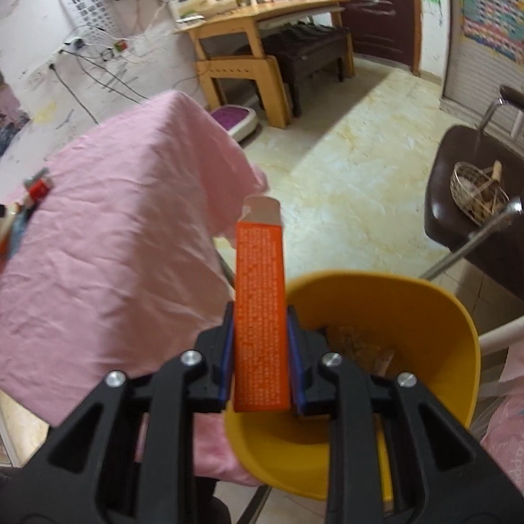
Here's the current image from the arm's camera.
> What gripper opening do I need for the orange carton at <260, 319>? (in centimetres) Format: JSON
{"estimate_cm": 2}
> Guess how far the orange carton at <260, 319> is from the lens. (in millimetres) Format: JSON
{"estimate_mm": 105}
